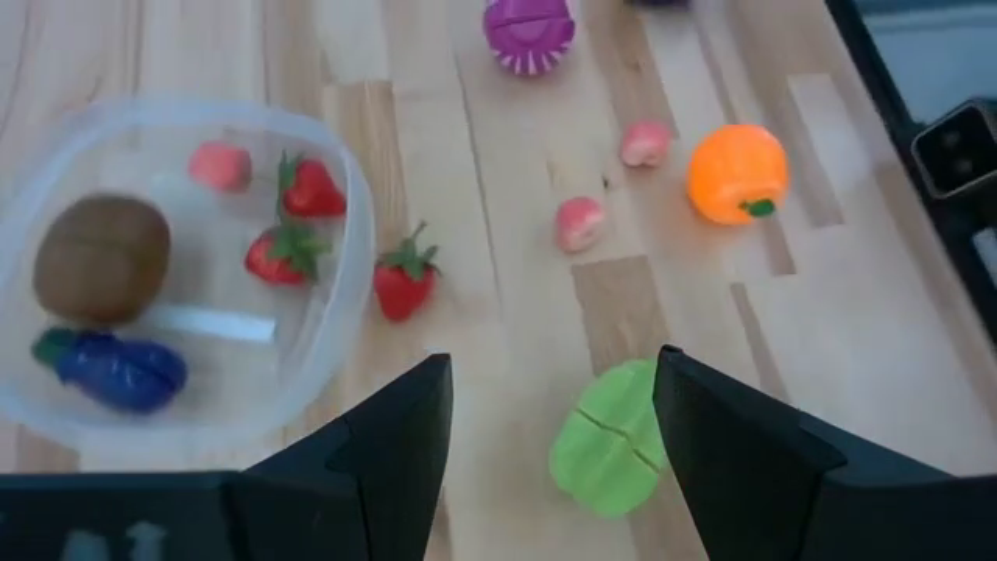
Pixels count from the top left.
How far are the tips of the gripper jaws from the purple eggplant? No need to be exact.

21 centimetres

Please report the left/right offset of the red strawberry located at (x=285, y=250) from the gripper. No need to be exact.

Left by 12 centimetres

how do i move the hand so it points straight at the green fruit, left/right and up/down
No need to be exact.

Right by 4 centimetres / down by 9 centimetres

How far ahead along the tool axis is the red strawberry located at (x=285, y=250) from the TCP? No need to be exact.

14 centimetres

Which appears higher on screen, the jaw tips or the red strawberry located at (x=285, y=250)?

The red strawberry located at (x=285, y=250)

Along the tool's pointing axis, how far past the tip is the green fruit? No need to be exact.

9 centimetres

